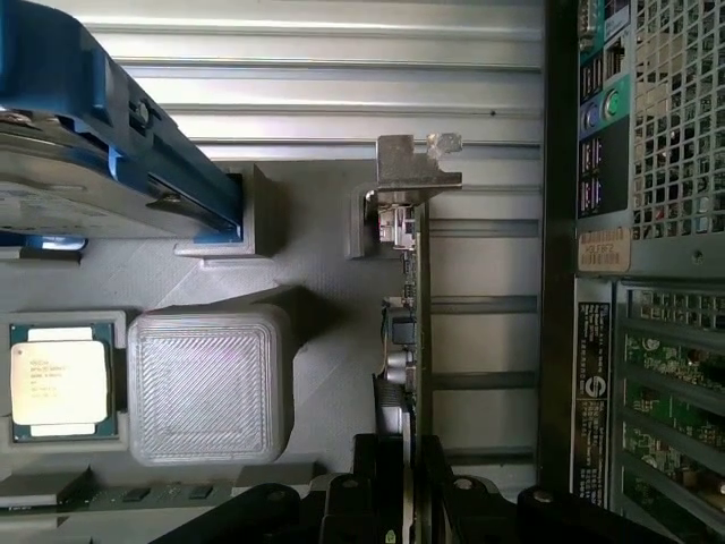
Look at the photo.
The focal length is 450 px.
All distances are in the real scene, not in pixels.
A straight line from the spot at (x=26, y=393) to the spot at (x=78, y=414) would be 1.0 inches long.
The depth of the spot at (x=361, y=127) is 9.0 inches.
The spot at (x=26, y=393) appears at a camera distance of 7.9 inches.
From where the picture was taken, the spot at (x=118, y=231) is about 7.4 inches away.
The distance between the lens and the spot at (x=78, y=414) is 8.0 inches.
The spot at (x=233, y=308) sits 3.3 inches from the camera.
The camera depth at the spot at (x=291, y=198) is 8.8 inches.
